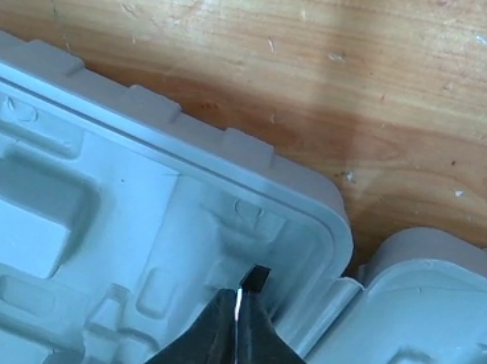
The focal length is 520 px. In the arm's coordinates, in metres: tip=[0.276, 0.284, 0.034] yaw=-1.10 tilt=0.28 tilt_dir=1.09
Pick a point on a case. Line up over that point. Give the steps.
Case: at (69, 218)
Going straight down, the gripper lands at: (246, 275)
Gap right in the picture ≈ -0.049 m
Gap up in the picture ≈ 0.022 m
Picture right, in the arm's axes = (cos(yaw), sin(yaw)) = (cos(-1.10), sin(-1.10)) = (0.454, -0.891)
Picture up, in the arm's axes = (-sin(yaw), cos(yaw)) = (0.891, 0.454)
Move = gap right × picture right + gap up × picture up = -0.049 × (0.454, -0.891) + 0.022 × (0.891, 0.454) = (-0.003, 0.054) m
Goal = tip + move = (0.276, 0.284) + (-0.003, 0.054) = (0.273, 0.338) m
Distance to move = √((-0.003)² + 0.054²) = 0.054 m
Lined up before the move (within 0.02 m)? 0.054 ≥ 0.02, so no
